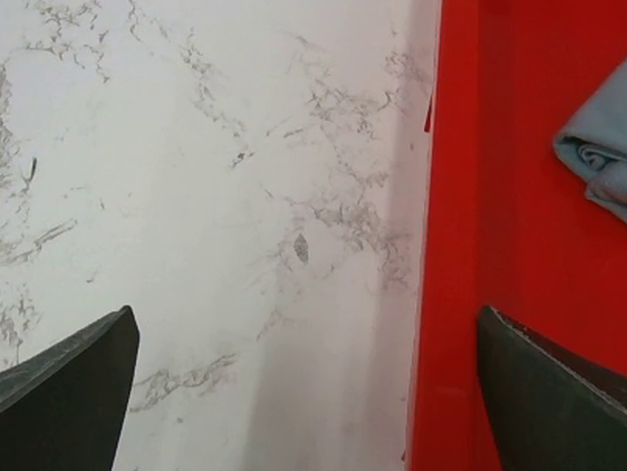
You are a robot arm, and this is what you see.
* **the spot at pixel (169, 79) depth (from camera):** 0.30m.
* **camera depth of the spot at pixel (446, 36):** 0.21m.
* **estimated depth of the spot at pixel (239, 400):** 0.21m.
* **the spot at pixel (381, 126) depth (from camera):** 0.29m.
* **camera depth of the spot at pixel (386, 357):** 0.22m.
